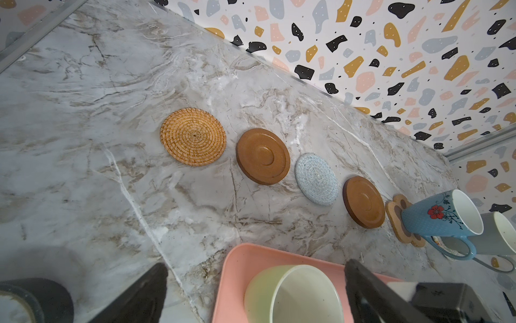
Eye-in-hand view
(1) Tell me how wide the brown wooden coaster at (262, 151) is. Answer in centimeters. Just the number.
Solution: 10.7
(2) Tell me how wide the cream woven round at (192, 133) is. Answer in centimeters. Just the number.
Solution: 10.6
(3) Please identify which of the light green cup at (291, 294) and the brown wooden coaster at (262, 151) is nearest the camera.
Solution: light green cup
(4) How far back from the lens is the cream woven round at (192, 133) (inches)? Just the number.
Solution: 12.2
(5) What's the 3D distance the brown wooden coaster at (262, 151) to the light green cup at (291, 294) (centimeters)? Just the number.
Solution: 21.7
